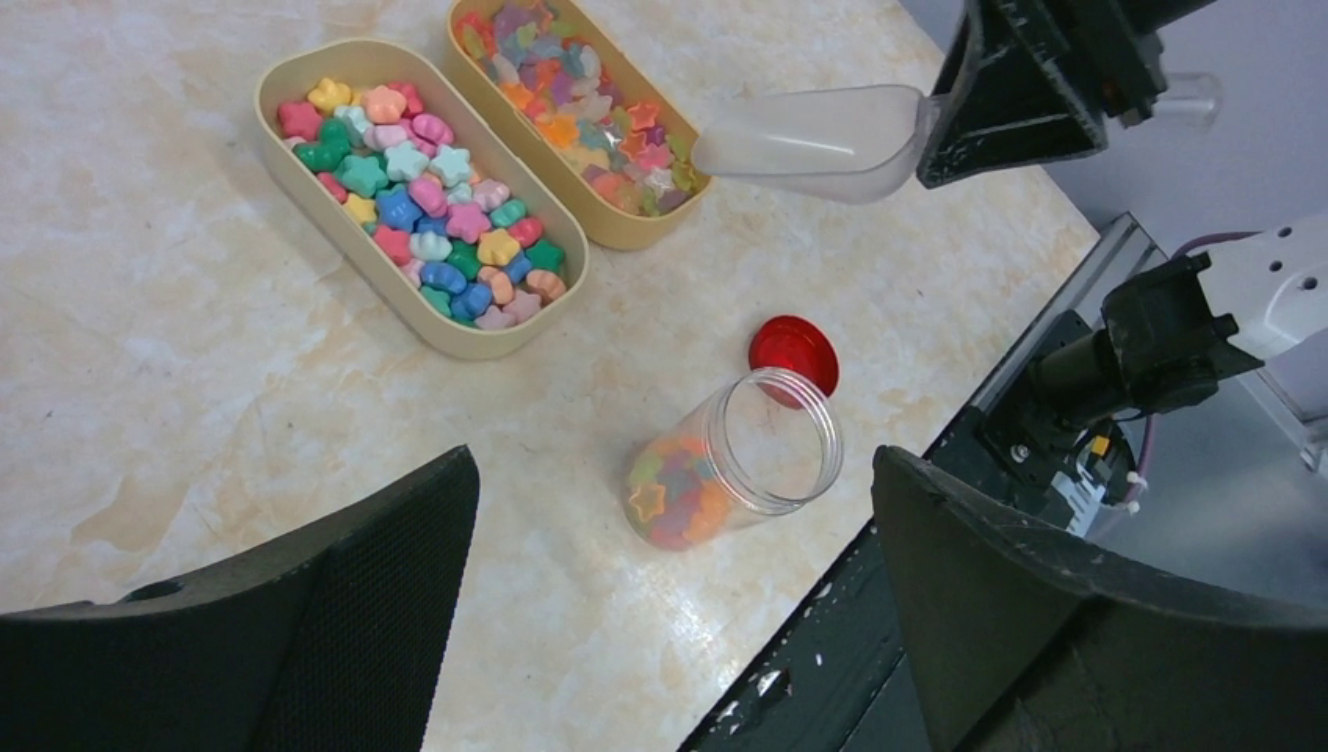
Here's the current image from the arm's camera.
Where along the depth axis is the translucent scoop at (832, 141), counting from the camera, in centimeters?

31.8 cm

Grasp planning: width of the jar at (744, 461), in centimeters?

5.6 cm

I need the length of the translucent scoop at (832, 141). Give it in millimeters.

114 mm

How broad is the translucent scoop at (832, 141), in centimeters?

5.1 cm

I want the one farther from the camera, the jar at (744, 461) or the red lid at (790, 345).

the red lid

